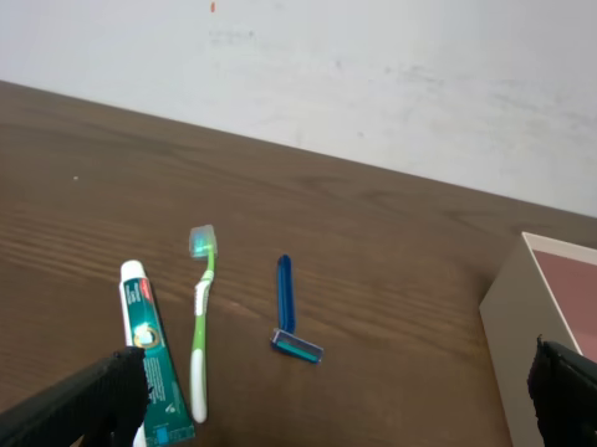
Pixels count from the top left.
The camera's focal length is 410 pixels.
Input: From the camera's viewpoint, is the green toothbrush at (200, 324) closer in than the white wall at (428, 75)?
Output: yes
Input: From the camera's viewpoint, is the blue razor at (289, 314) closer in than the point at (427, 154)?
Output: yes
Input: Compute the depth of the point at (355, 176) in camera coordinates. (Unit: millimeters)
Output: approximately 569 mm
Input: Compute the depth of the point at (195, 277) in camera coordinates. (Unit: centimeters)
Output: approximately 35.2 cm
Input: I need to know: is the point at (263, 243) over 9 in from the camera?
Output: yes
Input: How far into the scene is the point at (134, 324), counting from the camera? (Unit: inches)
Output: approximately 11.0 in
